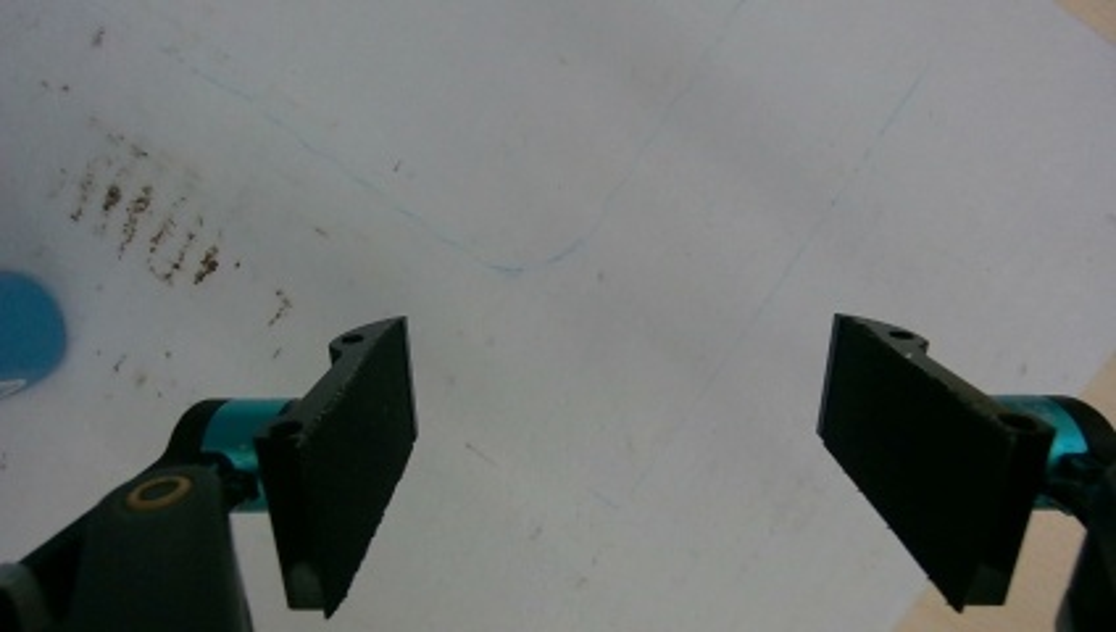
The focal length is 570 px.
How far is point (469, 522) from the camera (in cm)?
23.3
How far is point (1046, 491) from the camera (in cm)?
7.0
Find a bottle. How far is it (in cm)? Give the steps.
Pixel: (27, 330)
Opposite edges: (32, 280), (32, 383)
Size in the image = 383 - 280 = 103 px
Physical size ≈ 4.0 cm
Distance = focal length · physical size / size in the image = 570 · 4.0 / 103 = 22.1 cm
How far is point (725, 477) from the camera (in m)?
0.23
